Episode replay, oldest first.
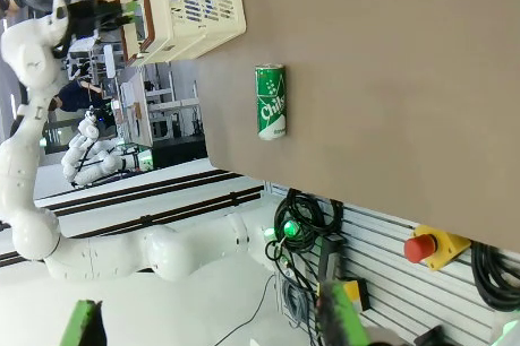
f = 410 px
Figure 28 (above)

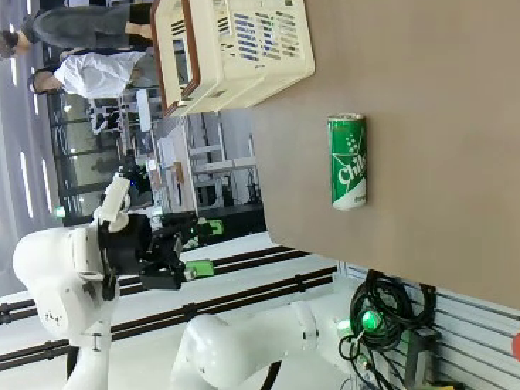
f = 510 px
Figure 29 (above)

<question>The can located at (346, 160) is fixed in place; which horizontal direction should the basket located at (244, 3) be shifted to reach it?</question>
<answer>Right</answer>
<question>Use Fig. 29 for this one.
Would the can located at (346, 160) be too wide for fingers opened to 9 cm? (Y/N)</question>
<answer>N</answer>
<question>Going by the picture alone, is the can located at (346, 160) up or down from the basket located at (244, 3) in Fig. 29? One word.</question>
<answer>Down</answer>
